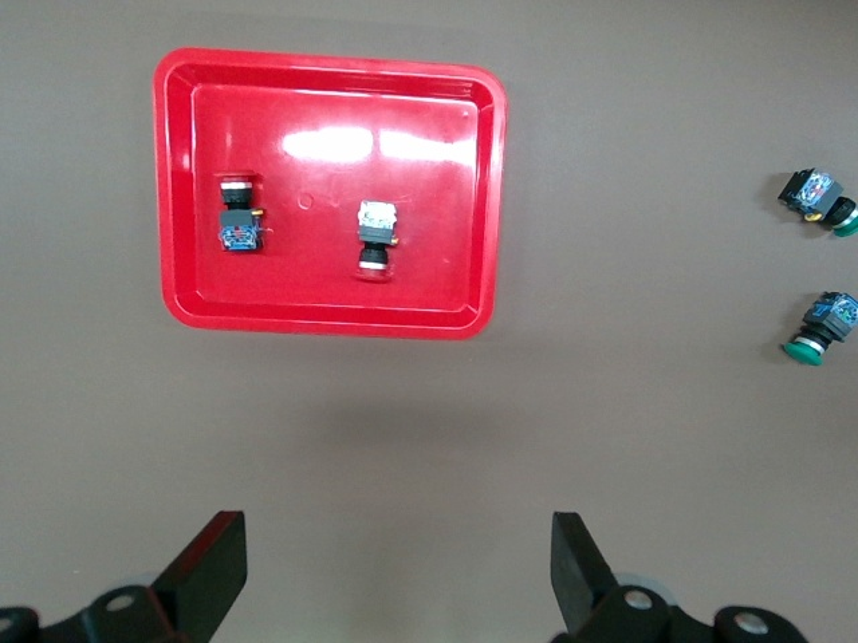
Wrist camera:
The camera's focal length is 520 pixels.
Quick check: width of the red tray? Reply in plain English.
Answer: It measures about 32.8 cm.
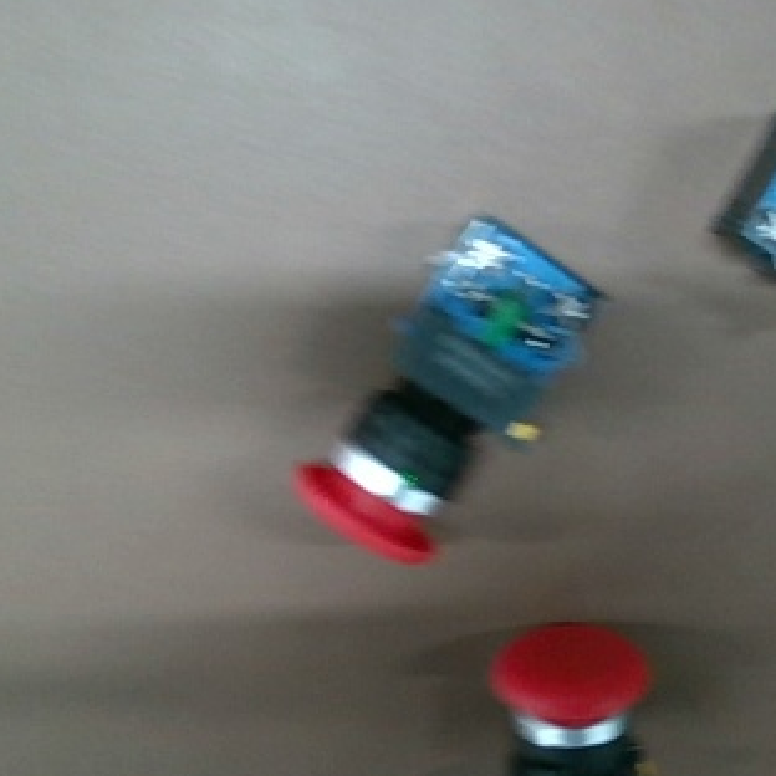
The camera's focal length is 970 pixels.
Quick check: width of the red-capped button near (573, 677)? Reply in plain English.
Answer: It measures about 4.0 cm.
